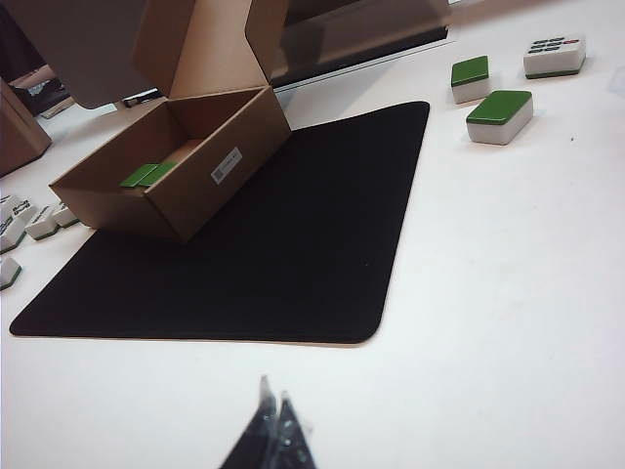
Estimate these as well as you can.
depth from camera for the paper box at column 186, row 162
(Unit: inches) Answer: 15.6 inches
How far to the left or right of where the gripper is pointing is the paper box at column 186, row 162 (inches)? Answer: Left by 4.5 inches
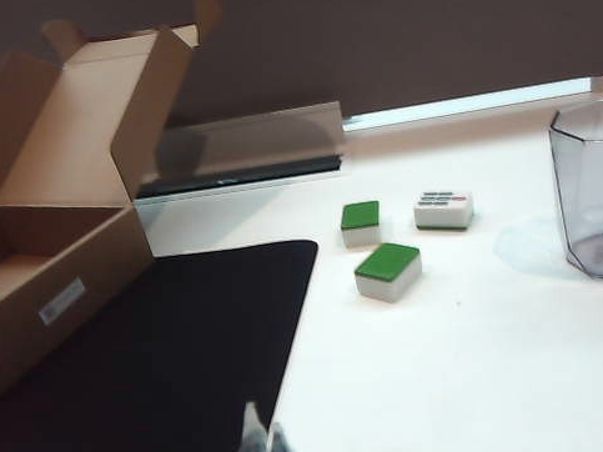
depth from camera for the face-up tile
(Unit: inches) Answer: 18.5 inches
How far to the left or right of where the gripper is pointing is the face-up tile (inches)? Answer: Right by 4.1 inches
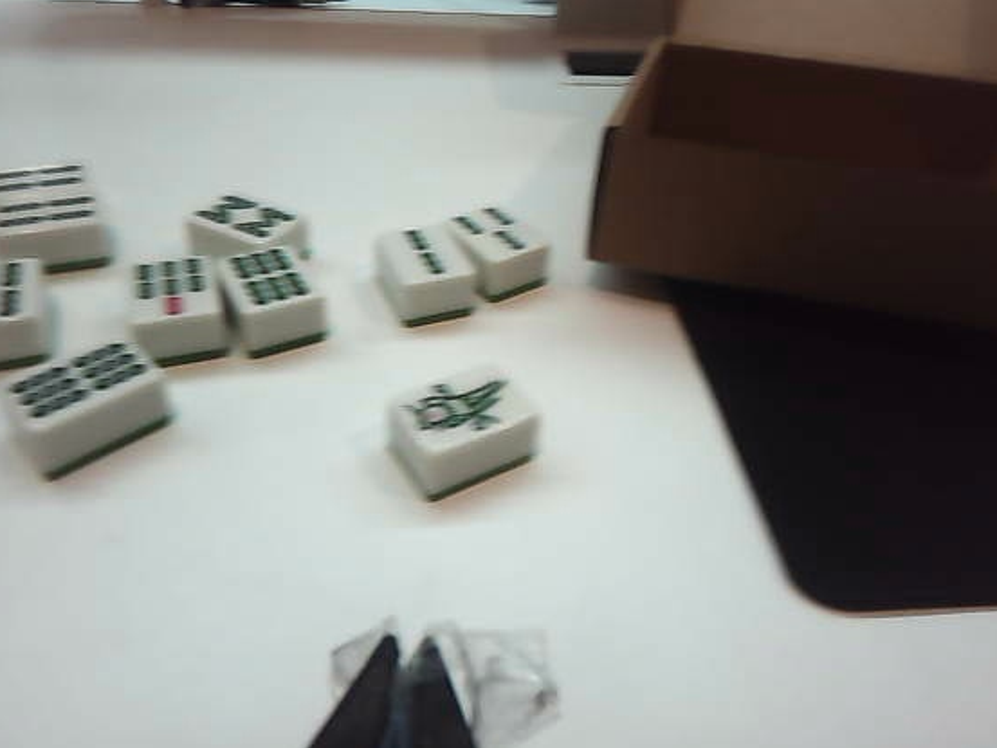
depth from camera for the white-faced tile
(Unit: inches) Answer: 10.5 inches
